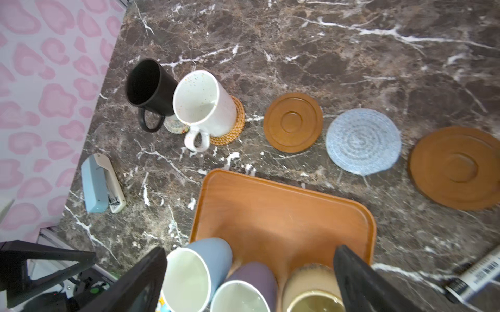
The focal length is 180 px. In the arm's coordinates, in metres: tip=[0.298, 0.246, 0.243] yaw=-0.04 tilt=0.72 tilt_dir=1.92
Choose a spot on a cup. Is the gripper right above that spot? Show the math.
Cup: pixel (204, 104)
Spot straight below the gripper: (289, 213)
Offset right in the image ≈ -0.167 m
Offset up in the image ≈ 0.202 m
Image right, in the arm's axes = (cos(yaw), sin(yaw)) = (cos(-0.04), sin(-0.04)) = (0.999, -0.040)
Image up, in the arm's axes = (-sin(yaw), cos(yaw)) = (0.040, 0.999)
Move = offset right × image right + offset up × image up = -0.167 × (0.999, -0.040) + 0.202 × (0.040, 0.999) = (-0.159, 0.208) m
Target = tip + move = (0.298, 0.246) + (-0.159, 0.208) = (0.139, 0.454) m
Length of the move = √((-0.159)² + 0.208²) = 0.262 m
Lined up (within 0.02 m)? 0.262 ≥ 0.02, so no
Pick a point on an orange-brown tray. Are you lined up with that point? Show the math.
Orange-brown tray: pixel (283, 225)
Spot straight below the gripper: (289, 213)
Offset right in the image ≈ -0.011 m
Offset up in the image ≈ -0.019 m
Image right, in the arm's axes = (cos(yaw), sin(yaw)) = (cos(-0.04), sin(-0.04)) = (0.999, -0.040)
Image up, in the arm's axes = (-sin(yaw), cos(yaw)) = (0.040, 0.999)
Move = offset right × image right + offset up × image up = -0.011 × (0.999, -0.040) + (-0.019) × (0.040, 0.999) = (-0.012, -0.019) m
Target = tip + move = (0.298, 0.246) + (-0.012, -0.019) = (0.286, 0.227) m
Length of the move = √((-0.012)² + (-0.019)²) = 0.022 m
Lined up (within 0.02 m)? 0.022 ≥ 0.02, so no
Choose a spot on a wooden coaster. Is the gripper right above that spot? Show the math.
Wooden coaster: pixel (230, 137)
Spot straight below the gripper: (289, 213)
Offset right in the image ≈ -0.117 m
Offset up in the image ≈ 0.140 m
Image right, in the arm's axes = (cos(yaw), sin(yaw)) = (cos(-0.04), sin(-0.04)) = (0.999, -0.040)
Image up, in the arm's axes = (-sin(yaw), cos(yaw)) = (0.040, 0.999)
Move = offset right × image right + offset up × image up = -0.117 × (0.999, -0.040) + 0.140 × (0.040, 0.999) = (-0.111, 0.145) m
Target = tip + move = (0.298, 0.246) + (-0.111, 0.145) = (0.187, 0.391) m
Length of the move = √((-0.111)² + 0.145²) = 0.183 m
Lined up (within 0.02 m)? 0.183 ≥ 0.02, so no
